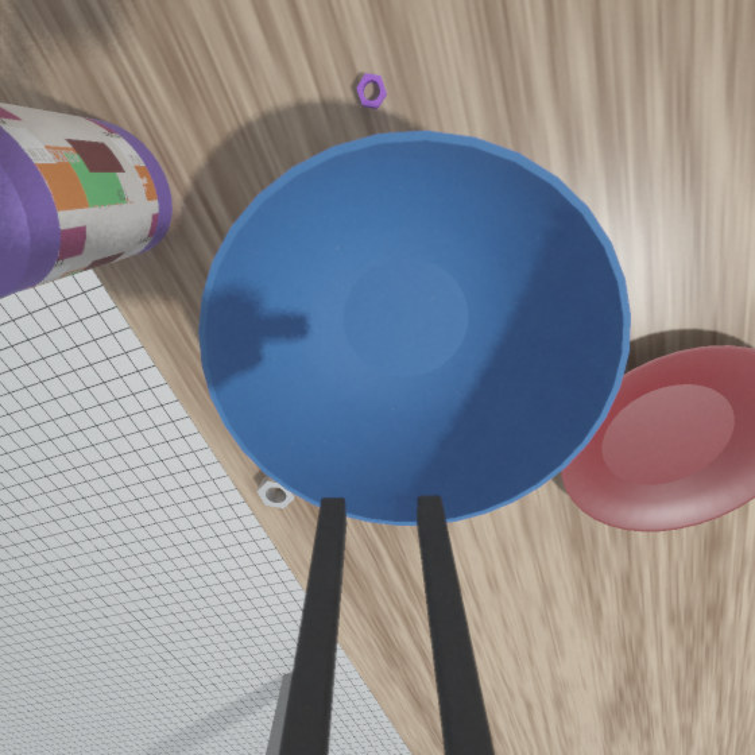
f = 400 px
TCP correction for the nut @ (364, 84) = left 0.7 centimeters, then up 14.6 centimeters
offset from gripper axis to the bowl @ (414, 326) = right 2.3 centimeters, then up 2.1 centimeters
gripper advance to level with the bowl @ (414, 326) = 13.2 centimeters
the nut @ (274, 494) L-R distance from jaws = left 8.4 centimeters
vertical error from the gripper's centerline to point (61, 12), wrist view = up 17.7 centimeters
